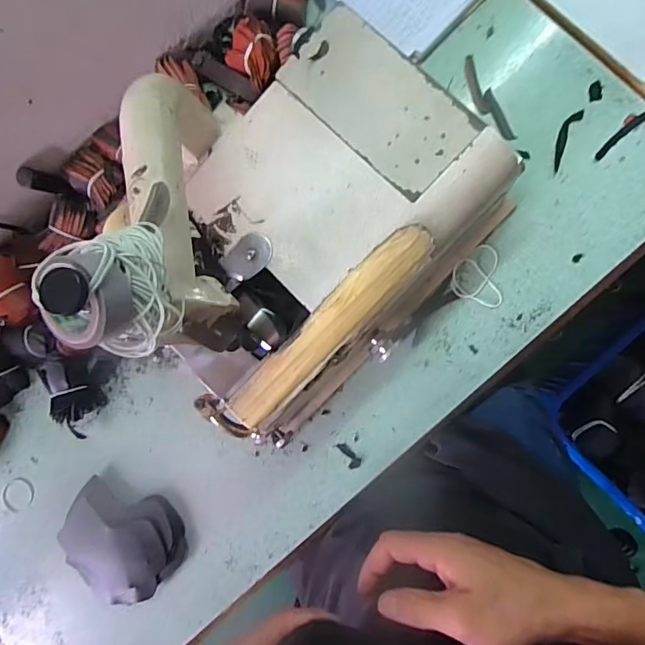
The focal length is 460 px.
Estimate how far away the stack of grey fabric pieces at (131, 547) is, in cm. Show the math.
Edges: (78, 493), (170, 576)
Actual size ≈ 15.6 cm
Apparent size = √((170 − 78)² + (576 − 493)²) = 124 px
Distance = focal length × actual size ÷ apparent size = 460 × 15.6 ÷ 124 = 57.9 cm
